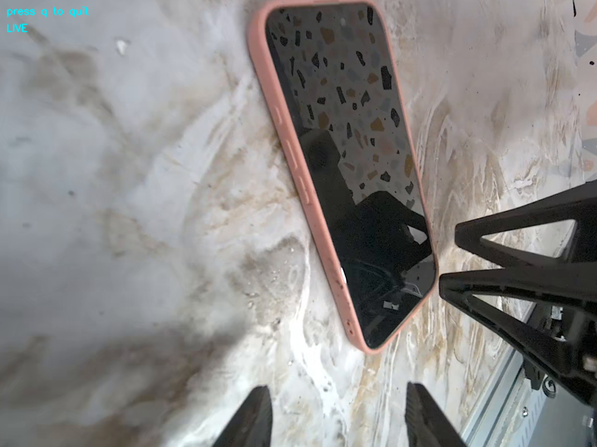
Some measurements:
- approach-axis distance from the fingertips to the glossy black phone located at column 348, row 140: 3.2 inches.
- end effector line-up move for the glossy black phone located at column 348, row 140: Right by 0.2 inches, up by 2.3 inches.
